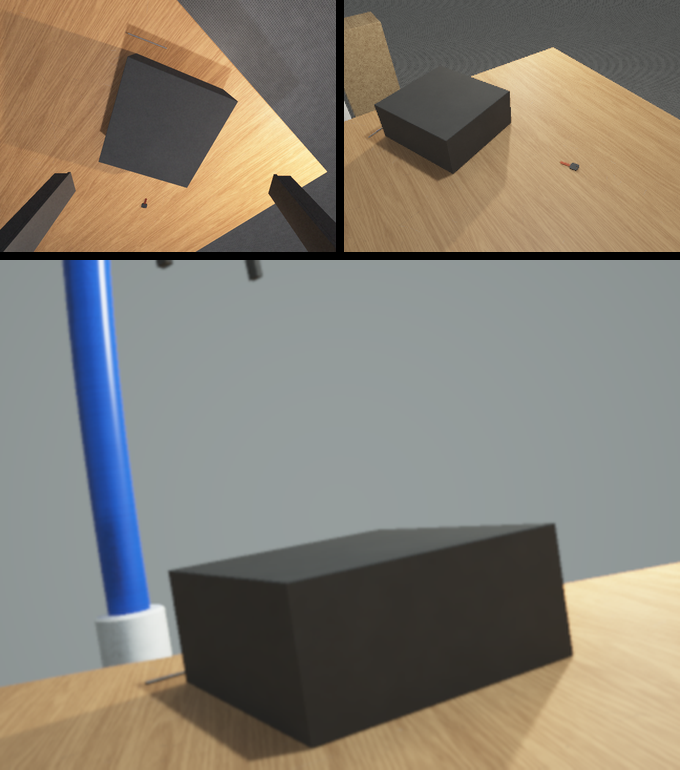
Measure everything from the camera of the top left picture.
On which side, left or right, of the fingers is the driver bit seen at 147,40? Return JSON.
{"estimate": "left"}
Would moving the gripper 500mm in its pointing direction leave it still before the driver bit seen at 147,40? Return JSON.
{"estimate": false}
